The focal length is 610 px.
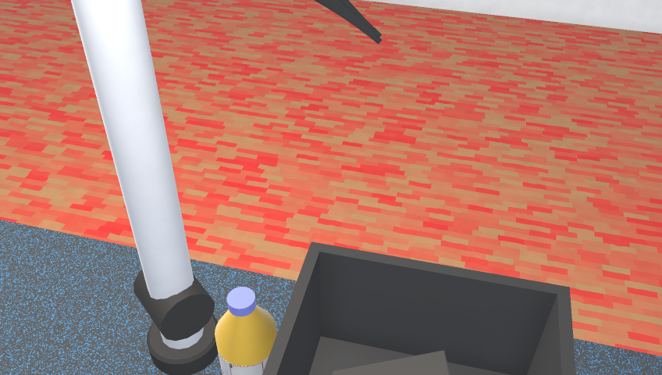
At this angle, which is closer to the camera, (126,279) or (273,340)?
(273,340)

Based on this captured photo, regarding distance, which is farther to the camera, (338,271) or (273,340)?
(338,271)

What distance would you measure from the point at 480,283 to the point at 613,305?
1.220 m

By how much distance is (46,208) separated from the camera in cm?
201.4

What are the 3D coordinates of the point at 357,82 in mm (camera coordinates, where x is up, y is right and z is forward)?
(453, 113, 2630)

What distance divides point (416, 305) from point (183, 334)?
28.6 cm

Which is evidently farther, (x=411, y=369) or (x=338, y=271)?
(x=338, y=271)

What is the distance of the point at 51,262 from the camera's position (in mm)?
939

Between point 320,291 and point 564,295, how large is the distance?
0.289 meters

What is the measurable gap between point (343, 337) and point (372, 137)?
1560mm

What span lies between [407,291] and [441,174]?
146.4 cm

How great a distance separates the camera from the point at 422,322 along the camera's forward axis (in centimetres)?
76.2

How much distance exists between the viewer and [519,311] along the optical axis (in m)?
0.708

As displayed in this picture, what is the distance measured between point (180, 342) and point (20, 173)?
167.0cm

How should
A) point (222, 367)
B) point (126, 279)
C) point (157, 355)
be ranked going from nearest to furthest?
1. point (222, 367)
2. point (157, 355)
3. point (126, 279)

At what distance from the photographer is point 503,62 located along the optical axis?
9.083 ft

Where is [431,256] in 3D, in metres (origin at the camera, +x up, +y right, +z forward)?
(-0.210, 0.306, 1.856)

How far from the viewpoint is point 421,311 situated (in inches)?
29.50

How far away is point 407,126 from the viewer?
238.2 cm

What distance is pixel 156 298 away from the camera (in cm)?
71.7

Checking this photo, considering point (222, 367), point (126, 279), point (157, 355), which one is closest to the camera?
point (222, 367)

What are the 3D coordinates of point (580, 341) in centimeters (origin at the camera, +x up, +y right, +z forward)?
(-21.0, 34.0, 83.1)

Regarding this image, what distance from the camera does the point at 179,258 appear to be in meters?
0.688
